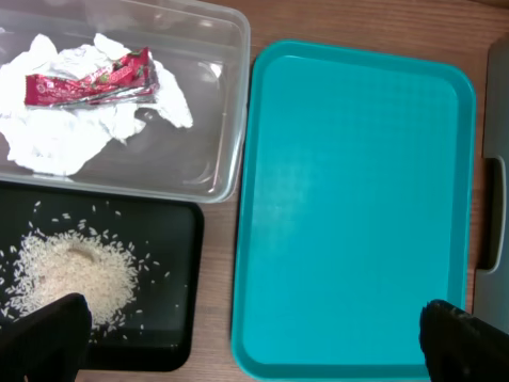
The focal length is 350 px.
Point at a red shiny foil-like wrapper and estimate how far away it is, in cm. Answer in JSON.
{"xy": [122, 82], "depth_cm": 36.3}
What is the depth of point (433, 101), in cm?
46.9
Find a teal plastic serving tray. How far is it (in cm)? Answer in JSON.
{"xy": [354, 207], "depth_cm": 44.6}
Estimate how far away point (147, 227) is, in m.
0.405
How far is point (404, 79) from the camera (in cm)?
46.4
